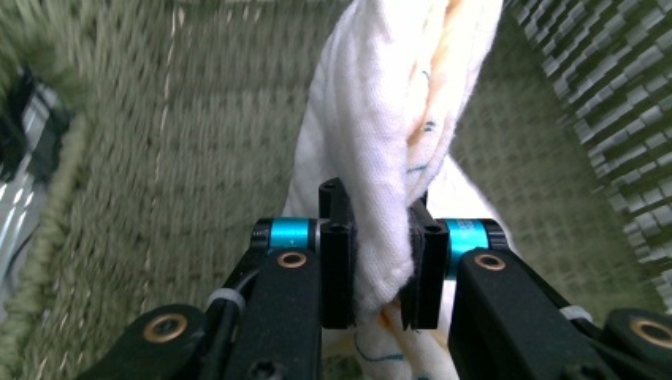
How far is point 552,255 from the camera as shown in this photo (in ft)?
0.582

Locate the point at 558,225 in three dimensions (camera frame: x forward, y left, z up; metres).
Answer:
(0.184, -0.120, -0.019)

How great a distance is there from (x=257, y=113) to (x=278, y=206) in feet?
0.203

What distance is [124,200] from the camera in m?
0.151

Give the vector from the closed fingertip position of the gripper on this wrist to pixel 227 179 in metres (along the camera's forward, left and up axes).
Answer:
(0.072, 0.068, 0.013)

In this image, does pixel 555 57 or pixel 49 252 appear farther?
pixel 555 57

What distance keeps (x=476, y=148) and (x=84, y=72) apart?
0.189m

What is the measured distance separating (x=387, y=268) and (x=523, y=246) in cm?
12.8

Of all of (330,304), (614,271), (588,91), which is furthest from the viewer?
(588,91)

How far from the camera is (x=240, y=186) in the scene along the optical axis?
185 millimetres

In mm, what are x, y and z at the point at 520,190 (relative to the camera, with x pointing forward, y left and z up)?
(191, -103, 0)

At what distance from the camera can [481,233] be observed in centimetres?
8.3

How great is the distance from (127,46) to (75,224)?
90 mm

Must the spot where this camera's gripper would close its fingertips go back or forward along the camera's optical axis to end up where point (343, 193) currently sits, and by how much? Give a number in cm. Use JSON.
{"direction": "back", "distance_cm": 1.9}

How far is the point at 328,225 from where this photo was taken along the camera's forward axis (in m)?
0.082

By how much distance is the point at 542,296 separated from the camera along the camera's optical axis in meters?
0.061

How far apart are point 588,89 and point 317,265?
216 mm

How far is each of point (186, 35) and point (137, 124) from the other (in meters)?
0.094

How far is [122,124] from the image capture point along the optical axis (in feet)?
0.496

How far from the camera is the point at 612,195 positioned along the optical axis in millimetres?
190

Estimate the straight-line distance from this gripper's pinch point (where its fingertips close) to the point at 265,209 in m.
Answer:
0.081

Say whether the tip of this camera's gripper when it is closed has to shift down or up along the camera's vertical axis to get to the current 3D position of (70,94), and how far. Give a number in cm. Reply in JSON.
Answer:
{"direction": "up", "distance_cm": 3.9}

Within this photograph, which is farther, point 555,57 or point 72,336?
point 555,57

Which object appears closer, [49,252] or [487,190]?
[49,252]

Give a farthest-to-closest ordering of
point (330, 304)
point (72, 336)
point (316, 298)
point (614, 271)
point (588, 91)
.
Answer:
point (588, 91)
point (614, 271)
point (72, 336)
point (330, 304)
point (316, 298)

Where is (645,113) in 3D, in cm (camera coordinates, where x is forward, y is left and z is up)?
(17.4, -15.7, 3.9)

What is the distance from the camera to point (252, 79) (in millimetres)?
215
